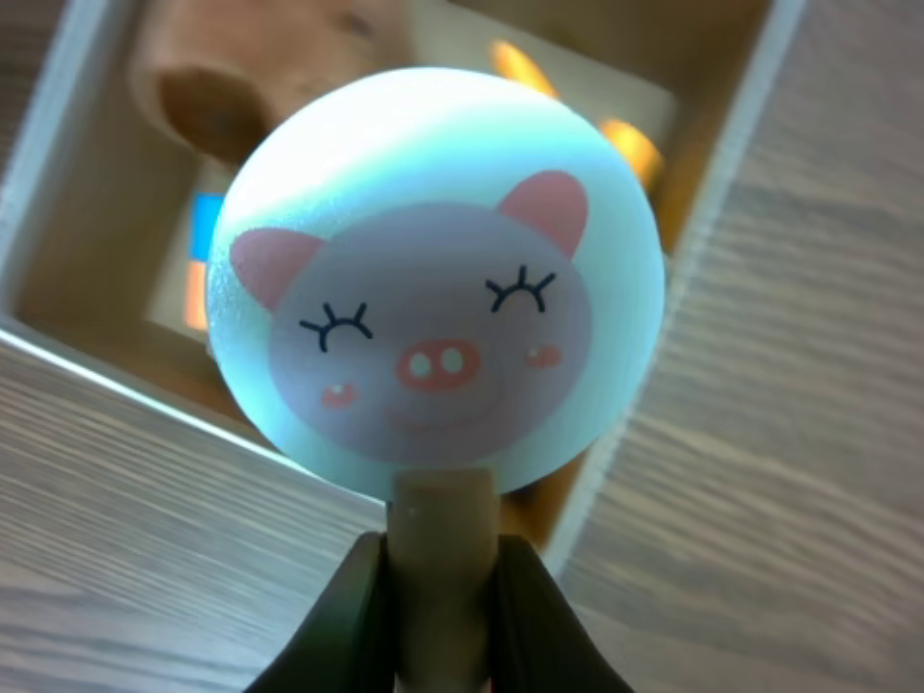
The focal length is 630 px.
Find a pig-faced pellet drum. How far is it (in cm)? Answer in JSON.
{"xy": [434, 301], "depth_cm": 7.5}
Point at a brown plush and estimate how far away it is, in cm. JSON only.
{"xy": [237, 58], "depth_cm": 16.9}
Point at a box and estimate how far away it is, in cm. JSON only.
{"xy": [668, 60], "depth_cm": 25.1}
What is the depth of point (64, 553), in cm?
28.6
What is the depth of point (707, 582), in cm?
27.6
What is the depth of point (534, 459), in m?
0.08
